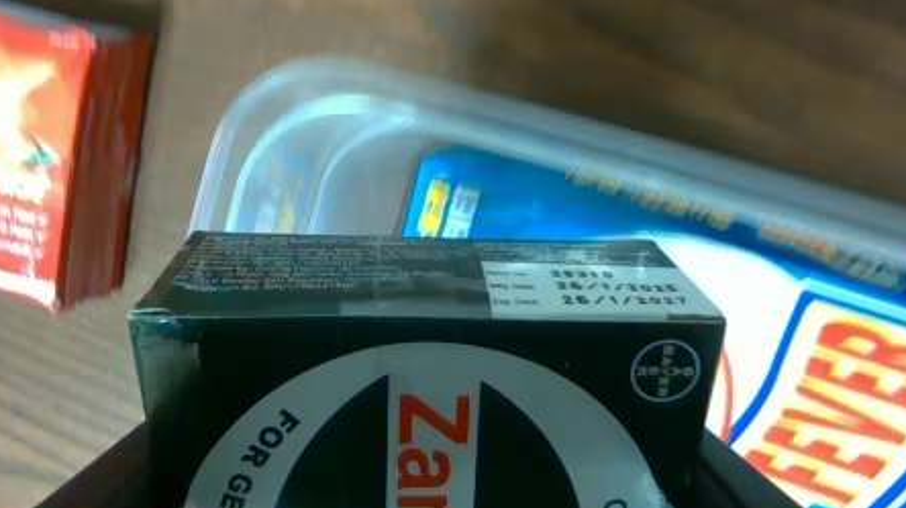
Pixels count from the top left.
To line the gripper up with the red packet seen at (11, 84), it needs to move 5 inches left.
The in-plane displacement between the gripper axis and the dark green Zam-Buk box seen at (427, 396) amounts to 0 inches right and 1 inch up.
In the pointing direction, the distance still to close between the jaws and the red packet is 4 inches.
